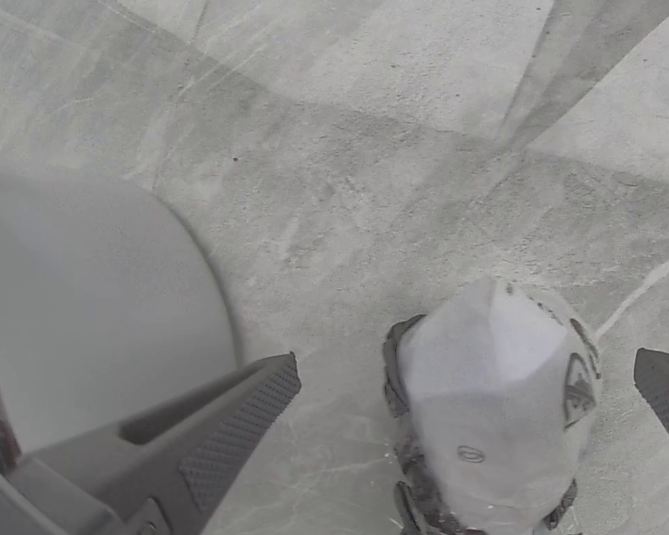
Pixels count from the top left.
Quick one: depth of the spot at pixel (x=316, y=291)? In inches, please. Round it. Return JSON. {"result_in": 7}
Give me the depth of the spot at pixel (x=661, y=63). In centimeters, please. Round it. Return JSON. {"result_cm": 10}
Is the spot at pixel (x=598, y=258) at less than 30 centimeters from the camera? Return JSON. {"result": true}
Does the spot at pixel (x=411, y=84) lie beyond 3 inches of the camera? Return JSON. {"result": true}
